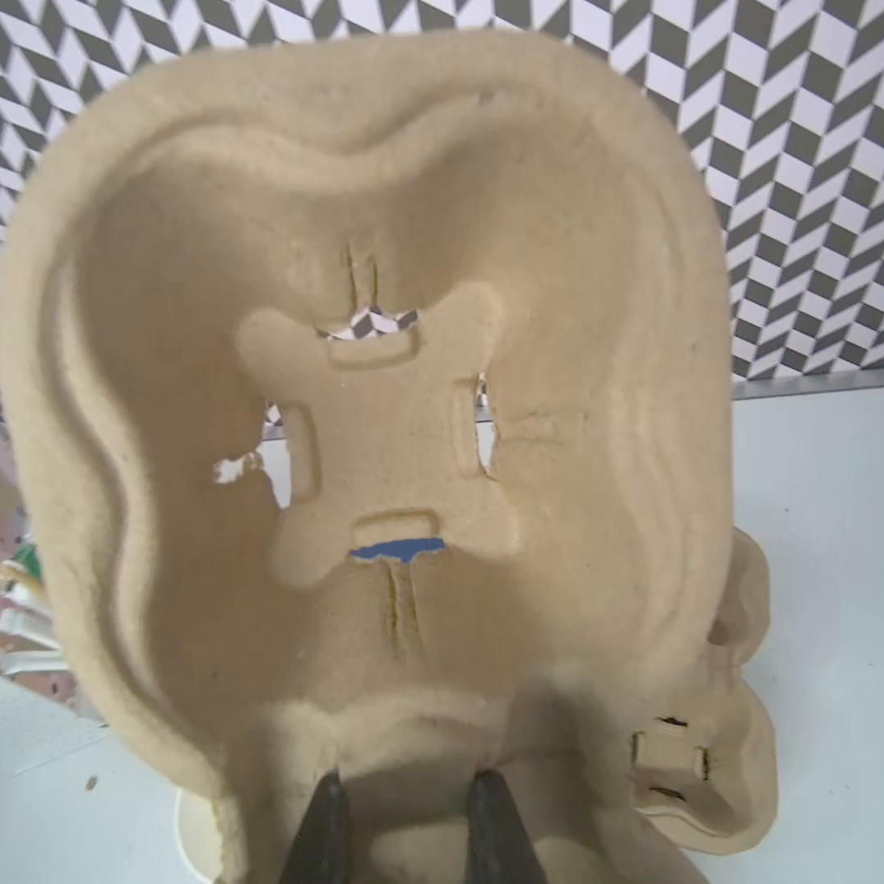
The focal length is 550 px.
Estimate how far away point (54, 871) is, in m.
0.46
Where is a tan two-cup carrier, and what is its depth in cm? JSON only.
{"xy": [372, 447], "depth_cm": 12.6}
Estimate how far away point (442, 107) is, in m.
0.08
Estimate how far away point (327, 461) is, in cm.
12.7
